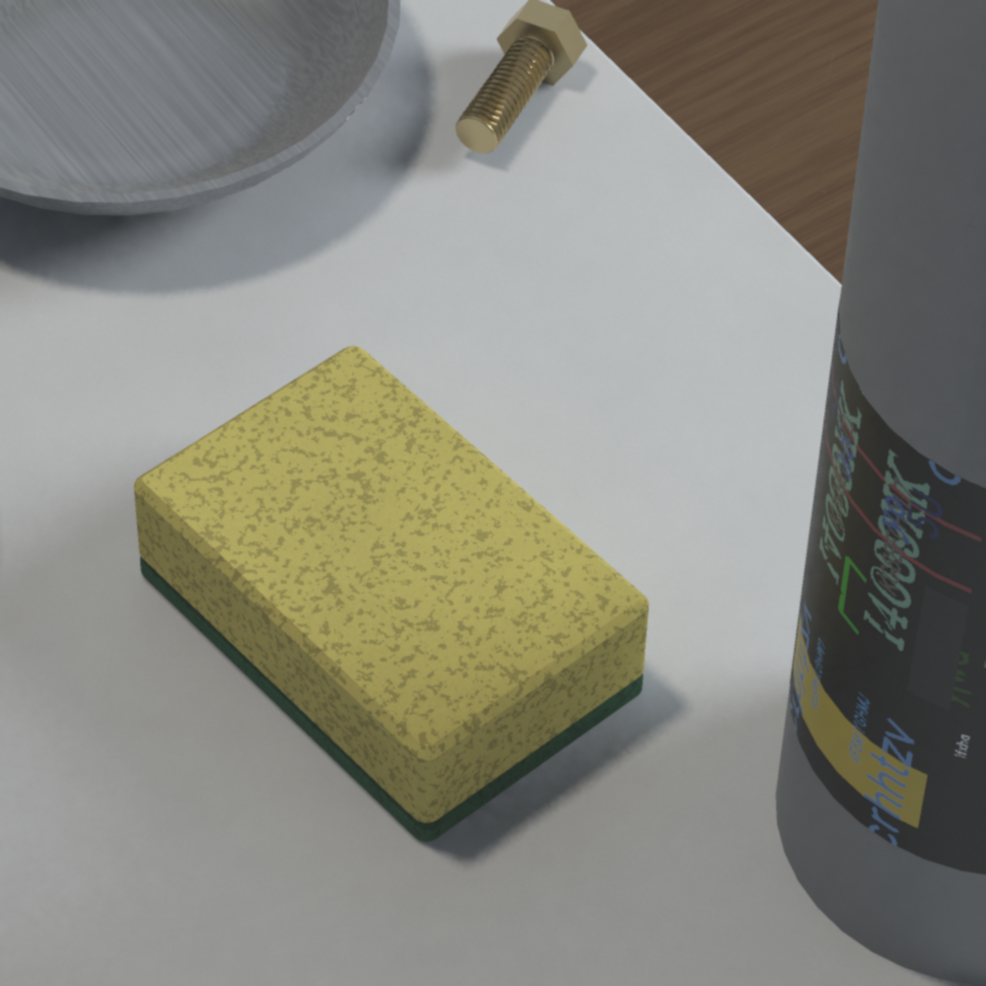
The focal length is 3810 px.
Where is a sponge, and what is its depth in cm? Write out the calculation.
Position in the image: (391, 590)
Opposite edges: (224, 423), (562, 748)
Apparent span = √((562 − 224)² + (748 − 423)²) = 469 px
Physical span ≈ 10.5 cm
Depth = focal length × physical span / apparent span = 3810 × 10.5 / 469 = 85.3 cm
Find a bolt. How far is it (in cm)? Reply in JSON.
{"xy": [521, 71], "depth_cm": 94.8}
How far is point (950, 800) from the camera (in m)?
0.749
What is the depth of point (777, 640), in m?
0.852
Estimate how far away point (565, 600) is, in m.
0.816
